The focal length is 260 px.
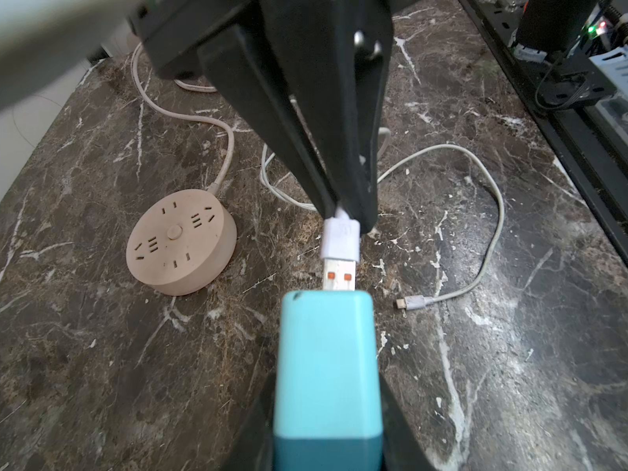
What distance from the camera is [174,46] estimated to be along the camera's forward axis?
8.4cm

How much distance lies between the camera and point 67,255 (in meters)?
0.320

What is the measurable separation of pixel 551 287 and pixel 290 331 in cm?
23.4

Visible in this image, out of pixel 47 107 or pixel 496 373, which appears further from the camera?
pixel 47 107

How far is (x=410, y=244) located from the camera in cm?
24.0

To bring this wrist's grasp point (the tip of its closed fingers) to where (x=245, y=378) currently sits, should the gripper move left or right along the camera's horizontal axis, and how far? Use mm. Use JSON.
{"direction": "left", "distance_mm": 59}

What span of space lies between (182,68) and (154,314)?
235 millimetres

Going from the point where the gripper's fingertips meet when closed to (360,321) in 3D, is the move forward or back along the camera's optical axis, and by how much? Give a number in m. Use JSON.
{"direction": "back", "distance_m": 0.027}

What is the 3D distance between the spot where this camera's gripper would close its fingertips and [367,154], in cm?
8.6

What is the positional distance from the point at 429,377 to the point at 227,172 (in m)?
0.292

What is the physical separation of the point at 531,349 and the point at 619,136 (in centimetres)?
22.6

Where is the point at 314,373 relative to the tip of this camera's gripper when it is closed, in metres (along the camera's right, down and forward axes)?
(-0.004, -0.018, -0.030)

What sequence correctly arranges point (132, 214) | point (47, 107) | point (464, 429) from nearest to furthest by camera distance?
point (464, 429)
point (132, 214)
point (47, 107)

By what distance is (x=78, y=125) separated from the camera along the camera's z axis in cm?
45.6

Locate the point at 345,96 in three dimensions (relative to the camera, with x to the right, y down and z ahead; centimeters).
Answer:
(1.0, -3.9, 7.8)

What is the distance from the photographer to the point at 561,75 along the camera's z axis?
27.5cm

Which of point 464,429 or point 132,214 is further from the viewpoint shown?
point 132,214

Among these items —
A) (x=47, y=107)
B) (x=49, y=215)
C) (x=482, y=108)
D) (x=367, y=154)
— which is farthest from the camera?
(x=47, y=107)

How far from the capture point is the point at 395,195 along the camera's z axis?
26.7cm

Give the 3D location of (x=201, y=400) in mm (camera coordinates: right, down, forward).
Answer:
(-89, 123, 215)

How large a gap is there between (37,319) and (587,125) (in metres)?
0.601

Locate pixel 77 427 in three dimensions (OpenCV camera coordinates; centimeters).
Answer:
(-19.4, 14.8, 22.6)

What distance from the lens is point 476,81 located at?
32.1 cm

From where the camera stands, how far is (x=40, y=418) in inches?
9.30

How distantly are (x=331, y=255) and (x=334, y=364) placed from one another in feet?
0.127

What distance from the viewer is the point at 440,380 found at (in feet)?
0.616
